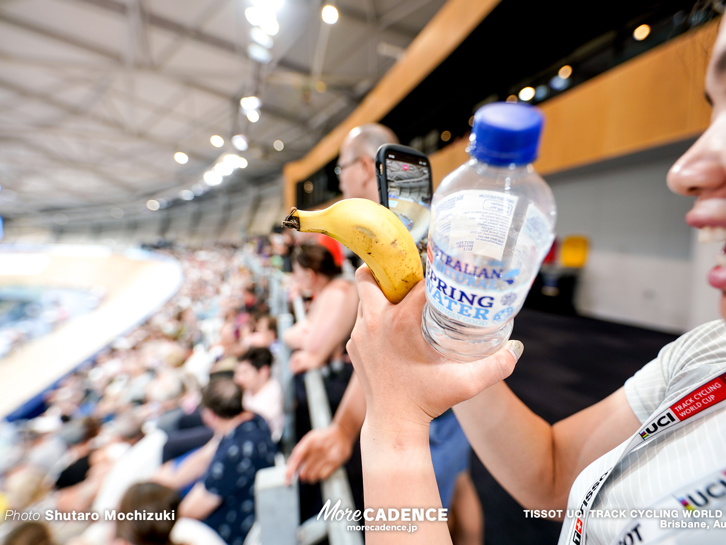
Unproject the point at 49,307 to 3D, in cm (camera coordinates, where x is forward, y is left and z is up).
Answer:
(1494, 1428, -158)

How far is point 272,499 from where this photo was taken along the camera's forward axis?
90cm

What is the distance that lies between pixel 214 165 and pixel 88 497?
48.5ft

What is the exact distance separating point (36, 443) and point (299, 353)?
3705mm

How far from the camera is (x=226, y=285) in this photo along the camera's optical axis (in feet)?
31.3

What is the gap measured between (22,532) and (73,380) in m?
4.66

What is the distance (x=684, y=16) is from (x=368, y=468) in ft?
3.53

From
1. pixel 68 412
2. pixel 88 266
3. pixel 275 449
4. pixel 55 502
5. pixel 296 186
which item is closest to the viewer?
pixel 275 449

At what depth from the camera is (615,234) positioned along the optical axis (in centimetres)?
457

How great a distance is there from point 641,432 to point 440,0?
7.89 metres

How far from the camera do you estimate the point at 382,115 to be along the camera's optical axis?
6.96 metres

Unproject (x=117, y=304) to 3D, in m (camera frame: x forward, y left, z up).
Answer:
(11.92, 9.03, -1.17)

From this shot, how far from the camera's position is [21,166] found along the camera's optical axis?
743 inches

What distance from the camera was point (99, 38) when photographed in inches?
318

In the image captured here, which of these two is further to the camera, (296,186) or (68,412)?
(296,186)

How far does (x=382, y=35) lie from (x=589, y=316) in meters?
7.17

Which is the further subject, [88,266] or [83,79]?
[88,266]

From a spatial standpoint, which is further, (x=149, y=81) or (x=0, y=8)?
(x=149, y=81)

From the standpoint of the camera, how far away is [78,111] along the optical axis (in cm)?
1256

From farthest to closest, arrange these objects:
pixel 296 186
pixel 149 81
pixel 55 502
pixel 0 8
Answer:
1. pixel 296 186
2. pixel 149 81
3. pixel 0 8
4. pixel 55 502

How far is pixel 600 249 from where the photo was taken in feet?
15.6

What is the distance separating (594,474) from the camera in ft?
1.74

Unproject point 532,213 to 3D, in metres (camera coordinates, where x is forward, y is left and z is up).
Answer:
(0.49, -0.28, 0.10)
